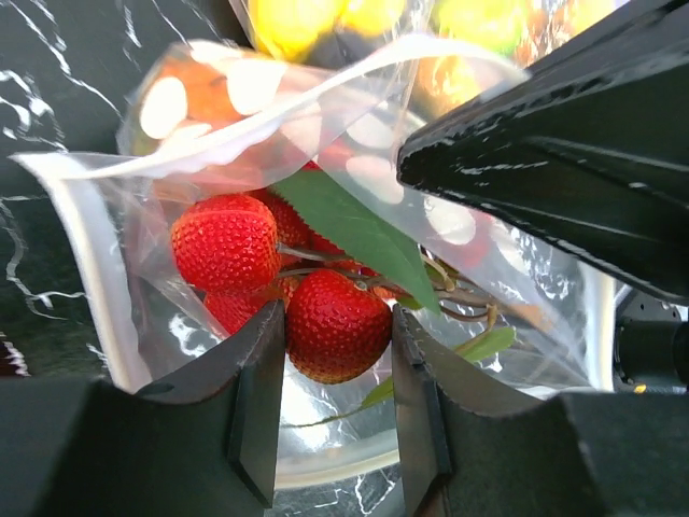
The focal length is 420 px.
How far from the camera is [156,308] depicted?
27.4cm

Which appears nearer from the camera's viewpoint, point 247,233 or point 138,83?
point 247,233

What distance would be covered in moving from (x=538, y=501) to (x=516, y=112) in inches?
3.21

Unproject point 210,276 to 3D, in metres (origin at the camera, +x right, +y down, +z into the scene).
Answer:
(-0.044, 0.004, 0.135)

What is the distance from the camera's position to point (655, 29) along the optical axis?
0.080 m

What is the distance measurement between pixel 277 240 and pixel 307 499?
231 millimetres

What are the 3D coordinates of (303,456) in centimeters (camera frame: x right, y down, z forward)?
(-3.1, 13.9, 29.9)

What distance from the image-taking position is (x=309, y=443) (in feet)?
0.992

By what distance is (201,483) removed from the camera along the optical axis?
6.4cm

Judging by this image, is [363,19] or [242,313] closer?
[242,313]

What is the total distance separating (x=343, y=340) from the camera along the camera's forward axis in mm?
134

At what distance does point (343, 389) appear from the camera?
12.48 inches

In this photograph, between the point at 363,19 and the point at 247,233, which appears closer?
the point at 247,233

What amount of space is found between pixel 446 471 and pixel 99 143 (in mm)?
295

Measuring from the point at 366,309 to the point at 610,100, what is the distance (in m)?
0.086

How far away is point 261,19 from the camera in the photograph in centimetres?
27.5

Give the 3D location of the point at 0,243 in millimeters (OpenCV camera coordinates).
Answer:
(-205, -11, 246)

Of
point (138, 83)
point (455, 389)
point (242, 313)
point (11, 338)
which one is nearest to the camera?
point (455, 389)

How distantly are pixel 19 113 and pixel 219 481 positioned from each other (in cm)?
29.1

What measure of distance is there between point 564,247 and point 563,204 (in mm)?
12

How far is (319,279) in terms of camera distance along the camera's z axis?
14.4 centimetres

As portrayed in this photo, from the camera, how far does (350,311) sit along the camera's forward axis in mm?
135

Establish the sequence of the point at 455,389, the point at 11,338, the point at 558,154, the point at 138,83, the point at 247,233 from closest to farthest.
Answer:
the point at 455,389 → the point at 558,154 → the point at 247,233 → the point at 11,338 → the point at 138,83
